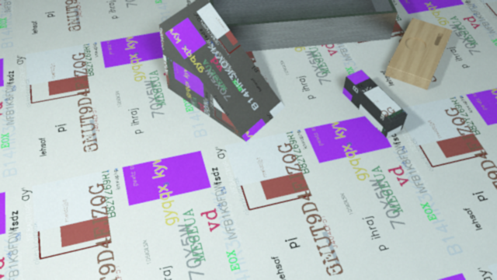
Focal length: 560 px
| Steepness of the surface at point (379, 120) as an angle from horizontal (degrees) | 90° |
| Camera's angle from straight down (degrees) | 39° |
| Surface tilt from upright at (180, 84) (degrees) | 0° |
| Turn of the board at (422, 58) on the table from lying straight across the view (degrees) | 63° |
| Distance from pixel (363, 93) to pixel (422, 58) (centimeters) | 13.0 centimeters |
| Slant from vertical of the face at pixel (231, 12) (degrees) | 90° |
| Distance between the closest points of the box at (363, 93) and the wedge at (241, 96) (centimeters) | 8.5 centimeters |
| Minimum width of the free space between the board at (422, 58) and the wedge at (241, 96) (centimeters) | 15.9 centimeters |
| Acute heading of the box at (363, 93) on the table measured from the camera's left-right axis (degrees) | 59° |
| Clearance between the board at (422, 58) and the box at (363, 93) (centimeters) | 4.8 centimeters |
